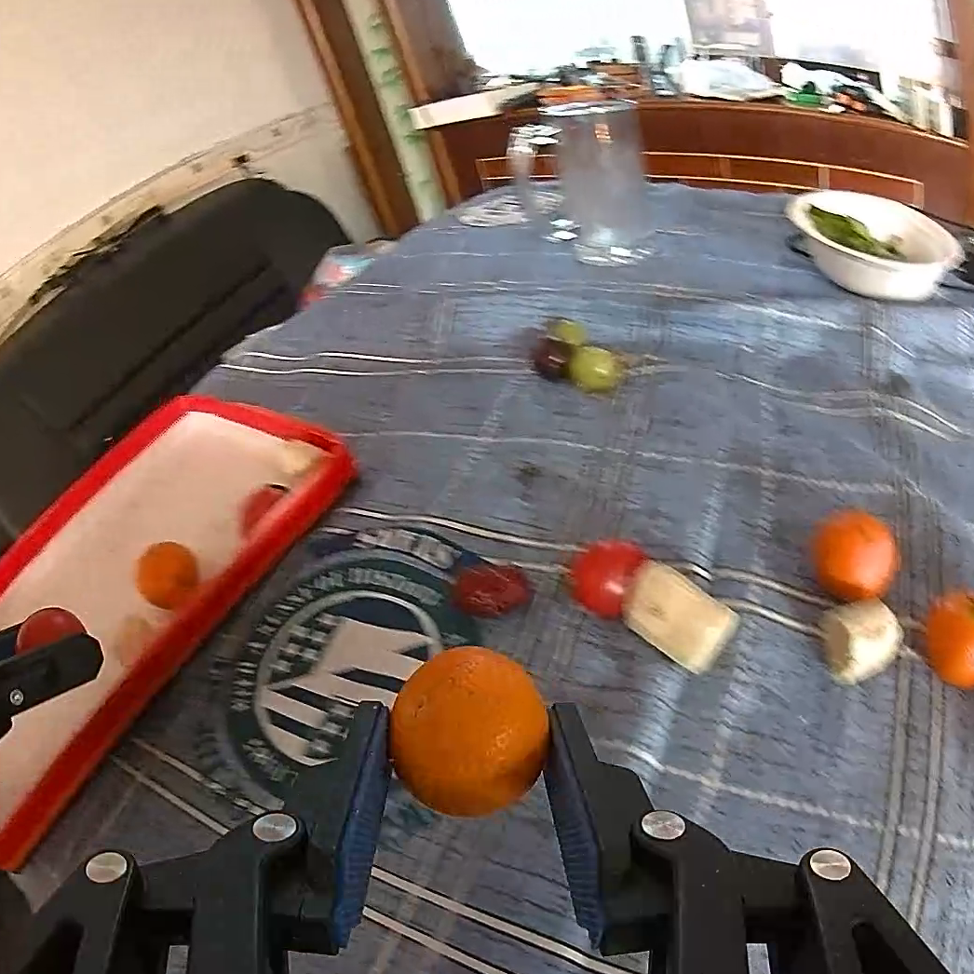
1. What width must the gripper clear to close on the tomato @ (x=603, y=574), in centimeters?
2.4 centimeters
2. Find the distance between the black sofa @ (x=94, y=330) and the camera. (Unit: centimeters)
Its depth is about 86.1 centimeters.
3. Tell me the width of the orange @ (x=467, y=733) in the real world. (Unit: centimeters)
Best guess: 3.1 centimeters.
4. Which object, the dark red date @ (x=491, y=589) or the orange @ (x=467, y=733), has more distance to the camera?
It's the dark red date.
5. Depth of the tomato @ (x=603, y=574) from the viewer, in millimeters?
Approximately 205 millimeters.
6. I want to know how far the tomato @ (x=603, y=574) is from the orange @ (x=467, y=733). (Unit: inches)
About 4.6 inches apart.
